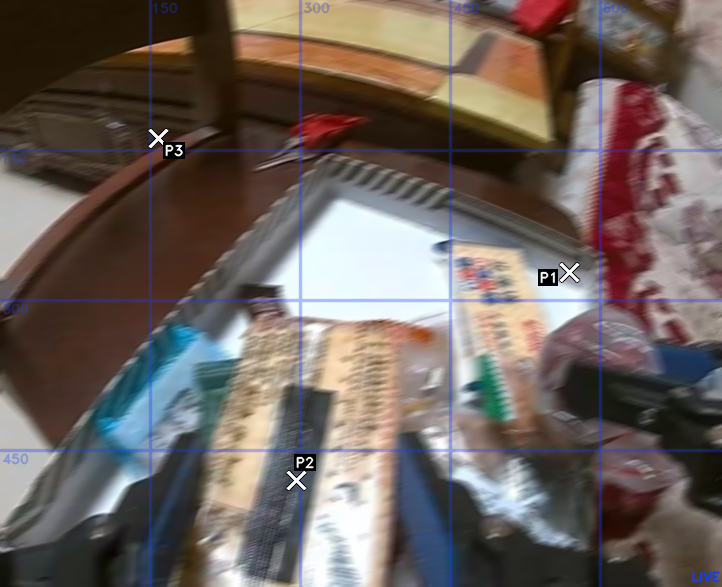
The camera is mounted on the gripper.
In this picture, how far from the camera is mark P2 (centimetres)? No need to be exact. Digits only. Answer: 11
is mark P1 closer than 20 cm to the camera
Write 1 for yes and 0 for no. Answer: 0
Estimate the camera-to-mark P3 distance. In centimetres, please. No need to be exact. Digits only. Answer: 75
